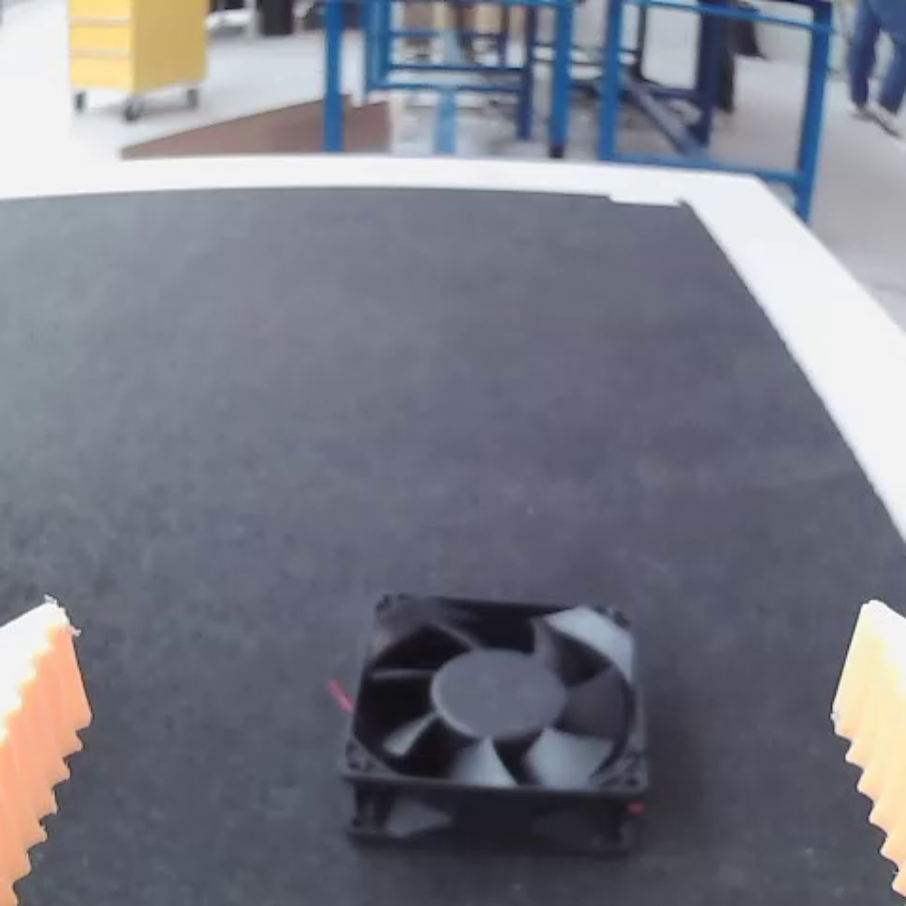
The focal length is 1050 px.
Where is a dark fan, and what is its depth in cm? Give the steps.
Pixel: (497, 716)
Edge pixels: (354, 715), (643, 731)
Size in the image = sqrt((643 - 354)^2 + (731 - 715)^2) = 289 px
True size: about 9.1 cm
Depth = focal length * true size / size in the image = 1050 * 9.1 / 289 = 33.1 cm
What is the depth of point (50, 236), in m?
0.817
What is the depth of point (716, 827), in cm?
31.5
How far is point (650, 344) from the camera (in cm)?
64.6
